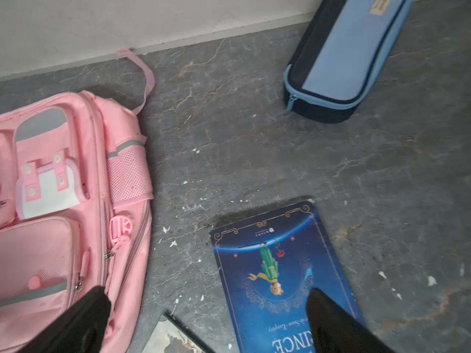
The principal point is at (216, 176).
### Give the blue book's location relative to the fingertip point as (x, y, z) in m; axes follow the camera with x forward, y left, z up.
0.163, -0.087, -0.052

